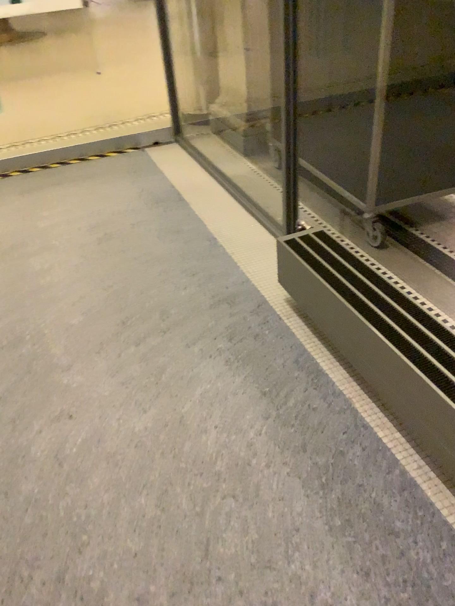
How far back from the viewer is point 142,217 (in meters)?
2.87

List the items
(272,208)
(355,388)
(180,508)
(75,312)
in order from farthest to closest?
(272,208) > (75,312) > (355,388) > (180,508)

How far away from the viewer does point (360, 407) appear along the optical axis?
1.60 metres

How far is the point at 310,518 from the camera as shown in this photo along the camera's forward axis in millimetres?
1307

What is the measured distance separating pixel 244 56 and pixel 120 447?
281 cm

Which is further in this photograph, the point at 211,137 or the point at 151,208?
the point at 211,137

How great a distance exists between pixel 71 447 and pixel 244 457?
546 millimetres

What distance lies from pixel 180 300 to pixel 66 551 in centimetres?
110

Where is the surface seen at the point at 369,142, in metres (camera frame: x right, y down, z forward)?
(0.62, -0.67, 2.18)

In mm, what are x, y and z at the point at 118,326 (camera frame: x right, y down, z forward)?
(-442, 124, 2057)

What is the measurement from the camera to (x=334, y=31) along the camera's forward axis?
87.5 inches

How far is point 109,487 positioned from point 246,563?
0.45m

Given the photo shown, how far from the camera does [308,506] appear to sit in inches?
52.5

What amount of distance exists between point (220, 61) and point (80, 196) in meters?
1.41

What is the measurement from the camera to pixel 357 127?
2262mm

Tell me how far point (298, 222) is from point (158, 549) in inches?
67.7

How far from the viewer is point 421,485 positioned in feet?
4.41

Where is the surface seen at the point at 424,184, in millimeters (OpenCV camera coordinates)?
(938, -531, 2379)

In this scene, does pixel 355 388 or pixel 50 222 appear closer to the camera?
pixel 355 388

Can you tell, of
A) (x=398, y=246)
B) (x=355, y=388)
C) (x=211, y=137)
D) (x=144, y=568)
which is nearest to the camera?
(x=144, y=568)

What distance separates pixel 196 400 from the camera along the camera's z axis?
169 cm

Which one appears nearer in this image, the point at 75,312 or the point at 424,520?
the point at 424,520

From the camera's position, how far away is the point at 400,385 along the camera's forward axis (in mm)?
1367
